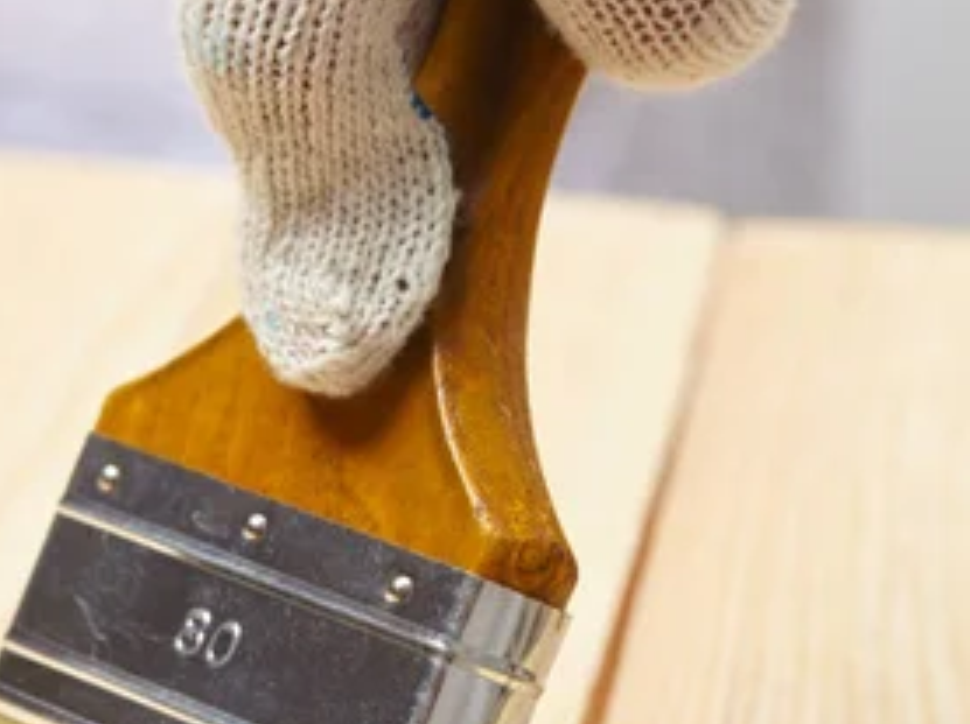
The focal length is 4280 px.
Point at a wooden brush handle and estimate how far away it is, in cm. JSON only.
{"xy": [449, 372], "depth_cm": 58.5}
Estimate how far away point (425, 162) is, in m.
0.59
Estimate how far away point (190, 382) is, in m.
0.61
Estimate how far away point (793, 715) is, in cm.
68.4
